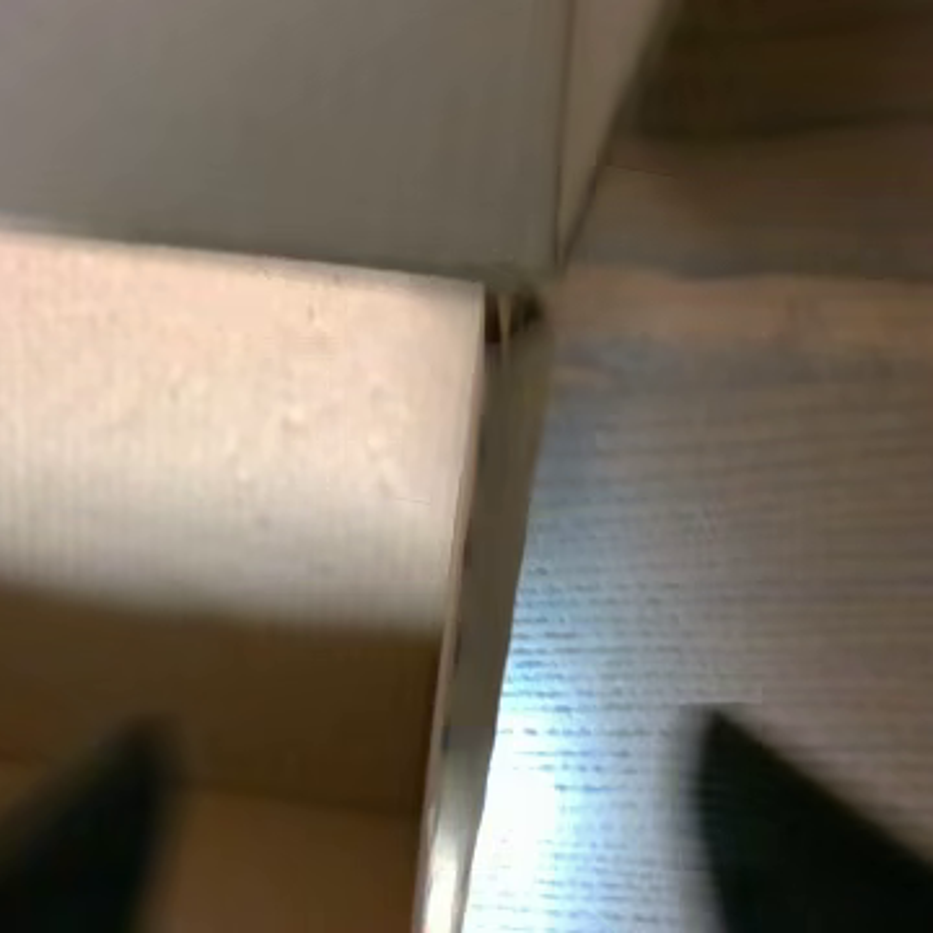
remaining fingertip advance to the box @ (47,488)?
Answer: 9.7 centimetres
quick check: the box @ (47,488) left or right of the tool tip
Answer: Left
